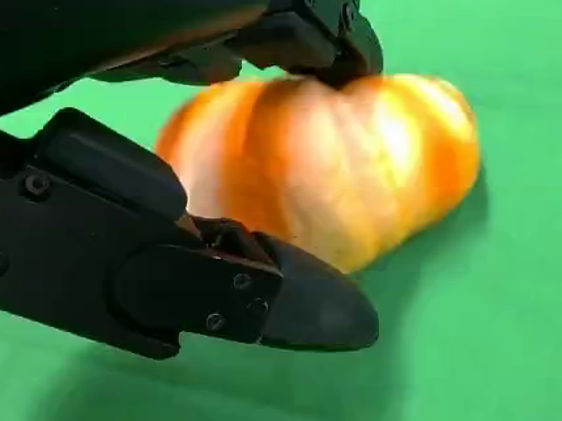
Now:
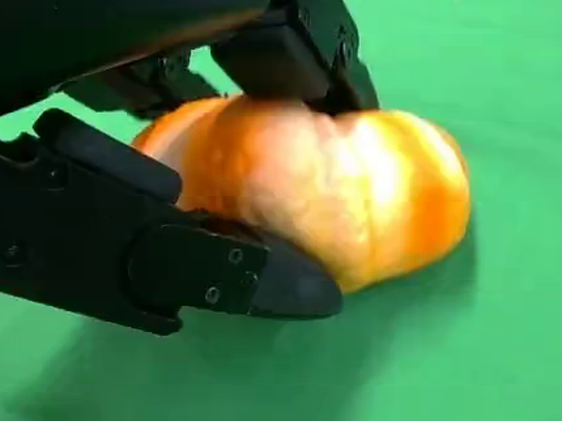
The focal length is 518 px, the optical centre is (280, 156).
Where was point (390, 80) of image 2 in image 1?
[396, 48]
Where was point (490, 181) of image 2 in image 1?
[500, 128]
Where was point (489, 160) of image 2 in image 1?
[497, 110]
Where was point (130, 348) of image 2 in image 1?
hidden
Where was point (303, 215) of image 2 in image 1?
moved
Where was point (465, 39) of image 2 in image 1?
[466, 5]
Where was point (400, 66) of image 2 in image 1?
[405, 34]
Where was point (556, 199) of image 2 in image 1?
out of view
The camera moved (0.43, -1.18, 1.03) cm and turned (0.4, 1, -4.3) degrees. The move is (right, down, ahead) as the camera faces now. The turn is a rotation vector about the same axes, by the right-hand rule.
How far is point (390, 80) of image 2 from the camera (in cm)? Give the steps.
Match in image 1: (396, 48)
Lens distortion: small
Without the rotation = (396, 48) rotated by (-0.4, -1, 4.3) degrees = (394, 61)
Parallax in y = 61 - 80 = -19 px
Pixels from centre = 61 - 156 = -95 px
Depth = (focal length · move down - pixels from centre · move ahead) / parallax = (518 · (-1.18) - (-95) · 1.03) / (-19) = (-611.24 - (-97.85)) / (-19) = -513.39 / (-19) = 27.0 cm
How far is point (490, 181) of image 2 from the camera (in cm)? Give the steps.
Match in image 1: (500, 128)
Lens distortion: small
Without the rotation = (500, 128) rotated by (-0.4, -1, 4.3) degrees = (491, 148)
Parallax in y = 148 - 181 = -33 px
Pixels from centre = 148 - 156 = -8 px
Depth = (focal length · move down - pixels from centre · move ahead) / parallax = (518 · (-1.18) - (-8) · 1.03) / (-33) = (-611.24 - (-8.24)) / (-33) = -603 / (-33) = 18.3 cm
